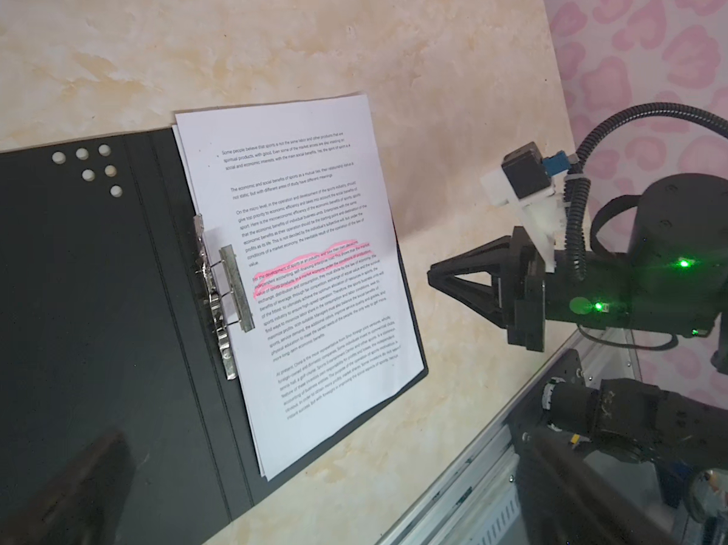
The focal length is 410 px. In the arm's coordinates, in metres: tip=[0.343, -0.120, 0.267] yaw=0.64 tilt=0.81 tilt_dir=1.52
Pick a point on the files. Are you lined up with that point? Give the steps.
Files: at (310, 272)
Where the gripper would land if it went straight down: (129, 331)
Offset right in the picture ≈ 0.158 m
Offset up in the picture ≈ 0.041 m
Picture right, in the arm's axes = (cos(yaw), sin(yaw)) = (cos(0.64), sin(0.64)) = (0.802, 0.597)
Picture up, in the arm's axes = (-sin(yaw), cos(yaw)) = (-0.597, 0.802)
Move = offset right × picture right + offset up × picture up = 0.158 × (0.802, 0.597) + 0.041 × (-0.597, 0.802) = (0.102, 0.127) m
Goal = tip + move = (0.343, -0.120) + (0.102, 0.127) = (0.445, 0.007) m
Distance to move = √(0.102² + 0.127²) = 0.163 m
Lined up (within 0.02 m)? 0.163 ≥ 0.02, so no
